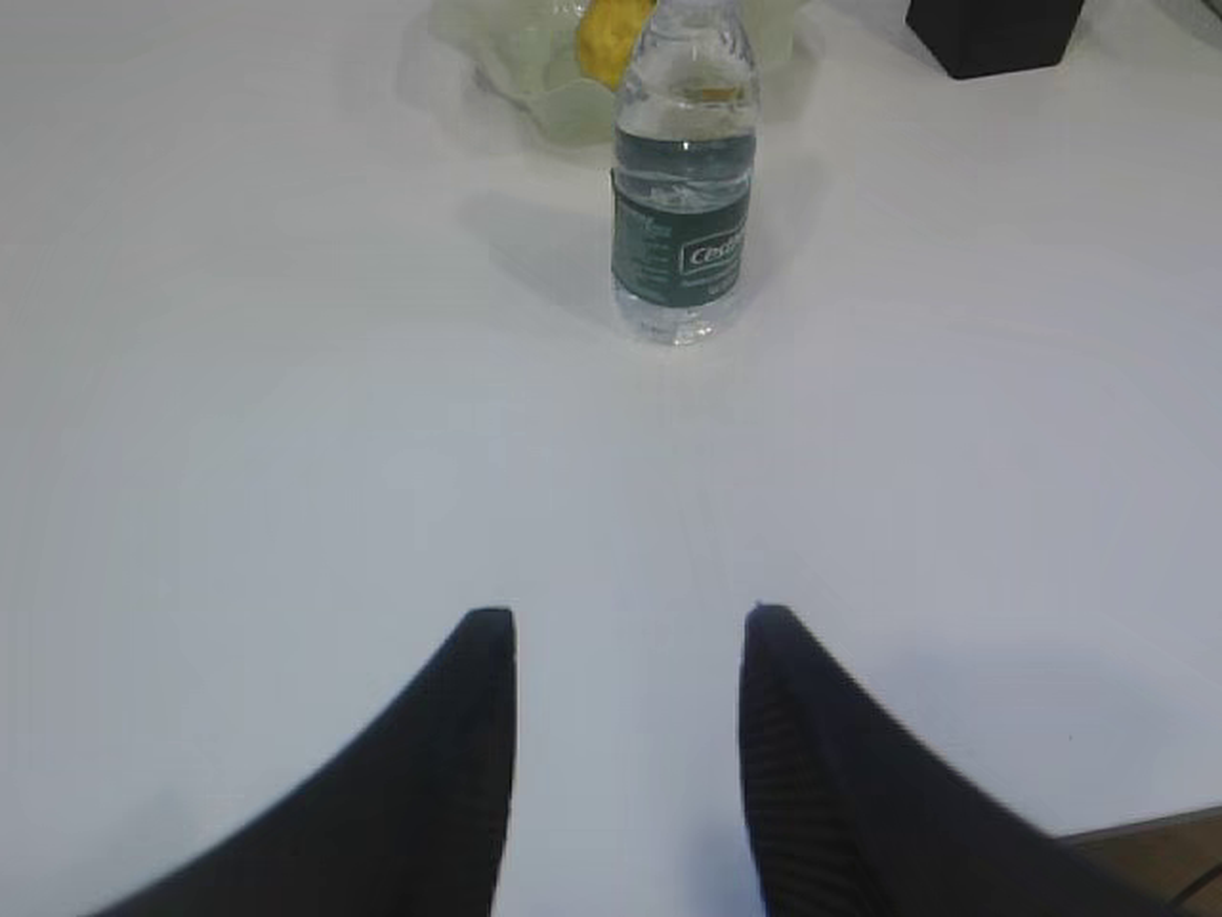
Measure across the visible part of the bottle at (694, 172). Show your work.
Real size ≈ 5.5 cm
Opposite edges: (615, 168), (751, 175)
Apparent size = sqrt((751 - 615)^2 + (175 - 168)^2) = 136 px
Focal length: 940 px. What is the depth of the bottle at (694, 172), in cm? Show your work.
Depth = focal length * real size / apparent size = 940 * 5.5 / 136 = 38.0 cm
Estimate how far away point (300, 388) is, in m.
0.435
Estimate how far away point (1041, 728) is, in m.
0.335
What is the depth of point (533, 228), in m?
0.500
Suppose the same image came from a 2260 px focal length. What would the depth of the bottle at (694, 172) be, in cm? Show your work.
Depth = focal length * real size / apparent size = 2260 * 5.5 / 136 = 91.4 cm
